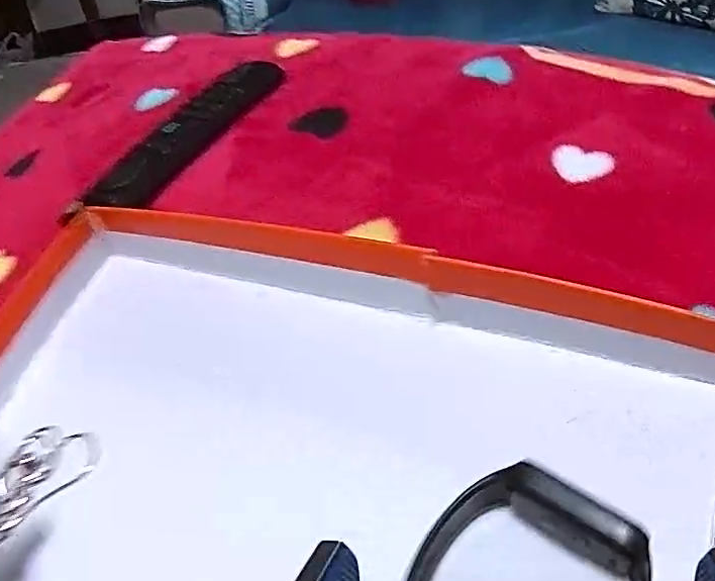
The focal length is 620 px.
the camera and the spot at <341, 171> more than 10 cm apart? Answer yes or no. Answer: Yes.
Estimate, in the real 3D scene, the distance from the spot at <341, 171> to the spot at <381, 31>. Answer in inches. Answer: That's roughly 40.7 in.
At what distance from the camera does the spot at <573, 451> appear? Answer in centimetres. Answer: Roughly 18.0 cm from the viewpoint.
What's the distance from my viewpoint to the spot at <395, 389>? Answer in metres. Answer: I'd say 0.211 m.
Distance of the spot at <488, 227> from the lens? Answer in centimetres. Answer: 26.2 cm.
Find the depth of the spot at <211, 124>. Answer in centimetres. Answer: That's 35.5 cm.
